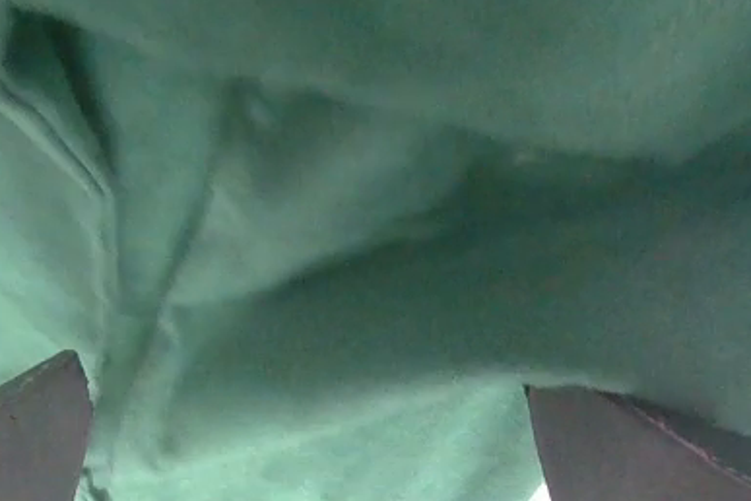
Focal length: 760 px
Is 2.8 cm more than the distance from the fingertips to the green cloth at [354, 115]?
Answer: Nope.
